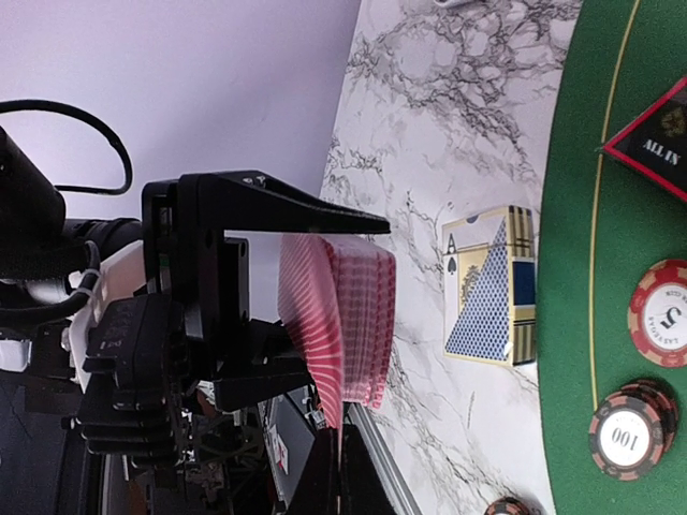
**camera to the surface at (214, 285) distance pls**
~15.6 cm.

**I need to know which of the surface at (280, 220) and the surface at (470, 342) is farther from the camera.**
The surface at (470, 342).

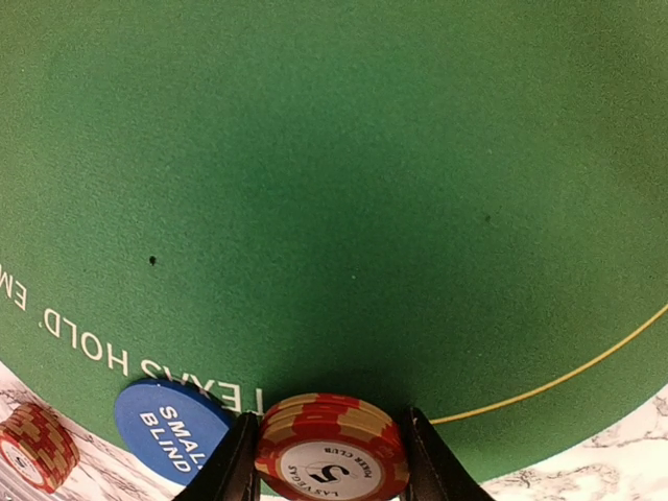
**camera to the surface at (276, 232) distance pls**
~8.2 cm.

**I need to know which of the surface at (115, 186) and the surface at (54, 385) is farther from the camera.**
The surface at (54, 385).

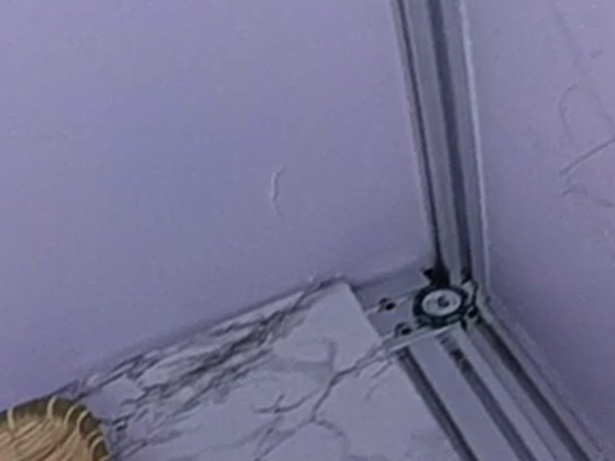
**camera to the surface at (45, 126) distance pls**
~40.0 cm.

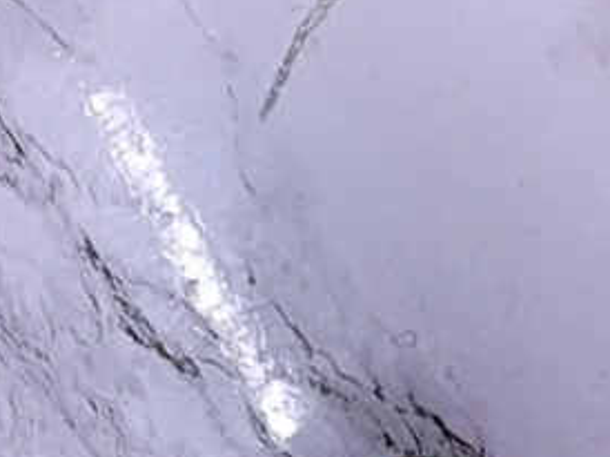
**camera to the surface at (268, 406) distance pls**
~12.2 cm.

